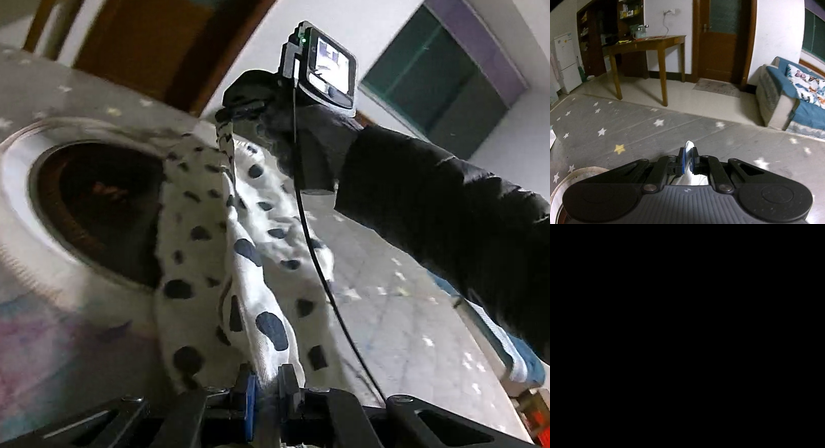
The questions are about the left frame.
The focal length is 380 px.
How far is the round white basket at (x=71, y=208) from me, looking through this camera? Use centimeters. Around 27.8 cm.
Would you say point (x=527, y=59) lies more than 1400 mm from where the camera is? Yes
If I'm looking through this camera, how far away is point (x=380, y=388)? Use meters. Around 0.316 m.
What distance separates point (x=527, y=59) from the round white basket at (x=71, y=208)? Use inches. The distance is about 161.5 in.
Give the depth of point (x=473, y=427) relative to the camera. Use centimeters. Roughly 7.0 cm from the viewpoint.
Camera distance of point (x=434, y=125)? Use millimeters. Its depth is about 3520 mm.
